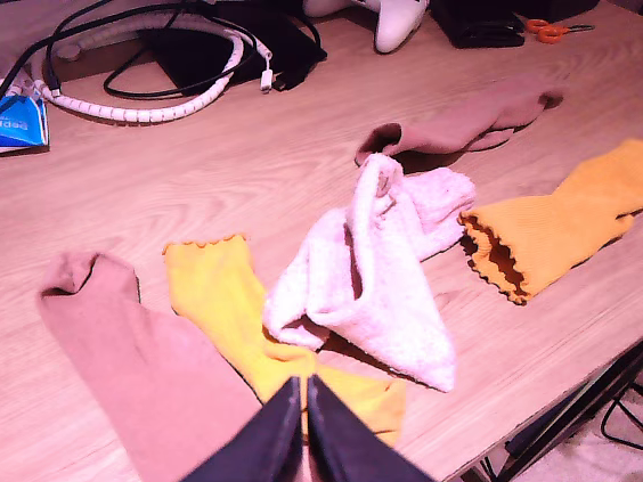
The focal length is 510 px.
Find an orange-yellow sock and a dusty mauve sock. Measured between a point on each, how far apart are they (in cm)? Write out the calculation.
Orange-yellow sock: at (216, 289), depth: about 36.7 cm
Dusty mauve sock: at (176, 401), depth: about 31.8 cm
Offset across the image: about 7.0 cm
Depth offset = 36.7 - 31.8 = 4.9 cm
Straight-line distance = sqrt(offset across the image^2 + depth offset^2) = sqrt(7.0^2 + 4.9^2) = 8.5 cm
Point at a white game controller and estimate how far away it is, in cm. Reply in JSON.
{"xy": [390, 31], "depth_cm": 61.0}
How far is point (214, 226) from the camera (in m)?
0.429
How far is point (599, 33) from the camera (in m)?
0.629
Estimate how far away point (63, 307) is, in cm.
37.5
